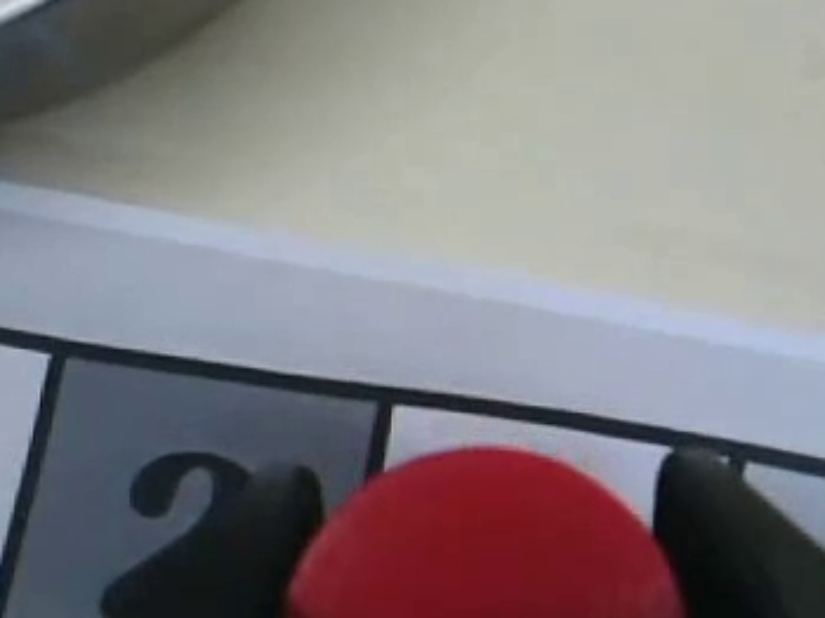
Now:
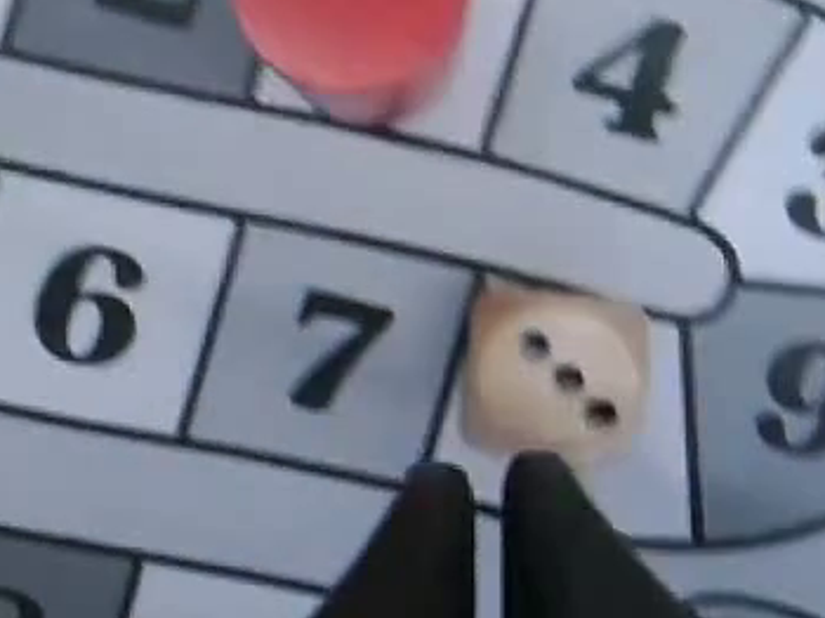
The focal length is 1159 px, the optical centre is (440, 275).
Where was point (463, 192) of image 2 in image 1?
out of view
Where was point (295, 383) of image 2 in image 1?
out of view
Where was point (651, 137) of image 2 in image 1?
out of view
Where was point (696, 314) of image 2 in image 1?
out of view
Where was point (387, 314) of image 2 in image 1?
out of view
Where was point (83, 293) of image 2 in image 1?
out of view
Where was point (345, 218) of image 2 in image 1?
out of view
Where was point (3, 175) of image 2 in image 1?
out of view
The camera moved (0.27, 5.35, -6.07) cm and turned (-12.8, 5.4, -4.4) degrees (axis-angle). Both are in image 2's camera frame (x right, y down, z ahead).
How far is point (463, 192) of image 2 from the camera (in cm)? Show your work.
In image 1: out of view, so can't triangulate
Depth by eye ≈ 21.2 cm
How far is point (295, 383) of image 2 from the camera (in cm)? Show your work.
In image 1: out of view, so can't triangulate
Depth by eye ≈ 21.3 cm
